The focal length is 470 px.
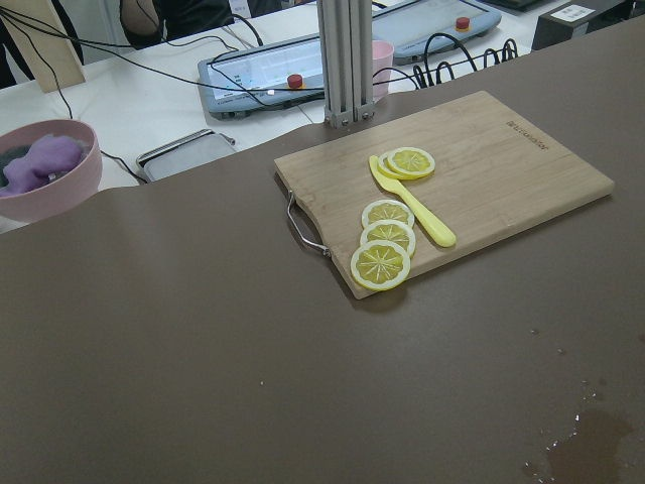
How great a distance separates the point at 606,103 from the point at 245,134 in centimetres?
57.6

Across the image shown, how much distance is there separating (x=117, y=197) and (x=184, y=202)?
0.092 meters

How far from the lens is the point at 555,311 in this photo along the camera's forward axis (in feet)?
1.444

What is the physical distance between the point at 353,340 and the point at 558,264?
0.226 m

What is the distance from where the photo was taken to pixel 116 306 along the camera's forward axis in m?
0.487

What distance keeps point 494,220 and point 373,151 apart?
0.179m

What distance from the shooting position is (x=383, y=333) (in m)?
0.440

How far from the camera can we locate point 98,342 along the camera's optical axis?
0.460 meters

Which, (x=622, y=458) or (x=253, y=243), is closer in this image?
(x=622, y=458)

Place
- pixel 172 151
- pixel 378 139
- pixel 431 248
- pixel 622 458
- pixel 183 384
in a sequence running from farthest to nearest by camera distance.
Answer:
pixel 172 151 → pixel 378 139 → pixel 431 248 → pixel 183 384 → pixel 622 458

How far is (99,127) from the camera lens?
36.26 inches

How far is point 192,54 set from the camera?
1.107m

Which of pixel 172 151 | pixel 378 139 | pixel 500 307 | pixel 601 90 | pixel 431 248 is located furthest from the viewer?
pixel 172 151

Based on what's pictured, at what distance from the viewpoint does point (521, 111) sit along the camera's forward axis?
662 mm

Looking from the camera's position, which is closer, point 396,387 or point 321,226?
point 396,387

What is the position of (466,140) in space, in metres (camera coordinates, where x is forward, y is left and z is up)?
(0.598, -0.182, 0.133)

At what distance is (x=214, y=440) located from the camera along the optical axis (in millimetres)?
385

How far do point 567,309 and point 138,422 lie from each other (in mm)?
401

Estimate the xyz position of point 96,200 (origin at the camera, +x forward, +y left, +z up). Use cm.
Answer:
(59.8, 28.9, 5.7)

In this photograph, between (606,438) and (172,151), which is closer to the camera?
(606,438)

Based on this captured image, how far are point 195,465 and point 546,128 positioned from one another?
0.582m

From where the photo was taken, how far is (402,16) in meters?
1.084

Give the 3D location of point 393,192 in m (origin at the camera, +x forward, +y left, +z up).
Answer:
(0.537, -0.081, 0.060)
